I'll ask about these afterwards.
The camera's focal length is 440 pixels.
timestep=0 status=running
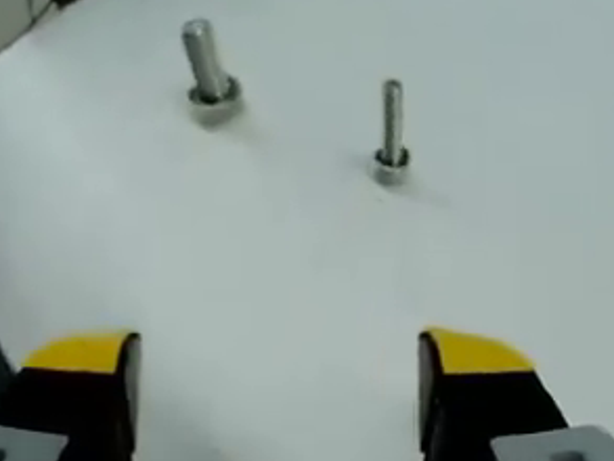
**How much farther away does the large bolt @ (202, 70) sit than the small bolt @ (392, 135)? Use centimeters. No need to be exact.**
4

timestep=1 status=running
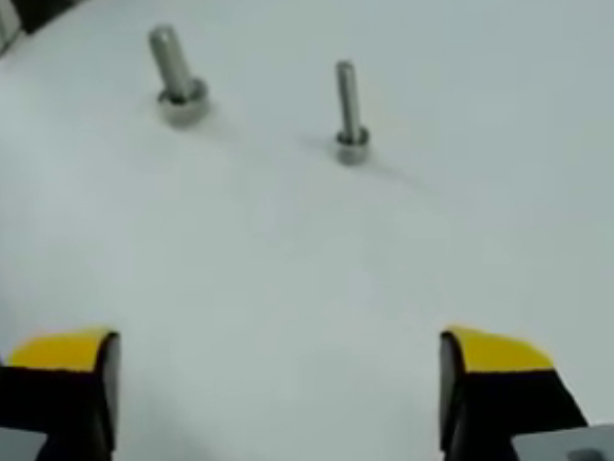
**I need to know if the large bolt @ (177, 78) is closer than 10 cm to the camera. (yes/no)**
no

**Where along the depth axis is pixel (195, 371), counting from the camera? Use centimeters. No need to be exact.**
19

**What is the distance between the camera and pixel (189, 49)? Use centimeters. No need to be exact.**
37

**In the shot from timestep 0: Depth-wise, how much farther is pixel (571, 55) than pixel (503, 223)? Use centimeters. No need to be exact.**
7

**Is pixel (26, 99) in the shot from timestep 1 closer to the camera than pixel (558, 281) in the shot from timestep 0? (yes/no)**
no

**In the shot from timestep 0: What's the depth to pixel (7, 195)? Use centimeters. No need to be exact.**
27

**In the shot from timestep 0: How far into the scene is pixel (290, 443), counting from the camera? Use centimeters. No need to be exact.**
17

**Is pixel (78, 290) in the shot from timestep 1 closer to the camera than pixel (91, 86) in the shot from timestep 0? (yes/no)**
yes

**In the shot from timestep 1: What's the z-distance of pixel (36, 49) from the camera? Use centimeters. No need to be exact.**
44

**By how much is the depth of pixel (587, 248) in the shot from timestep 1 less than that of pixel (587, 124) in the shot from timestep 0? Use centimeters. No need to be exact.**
5

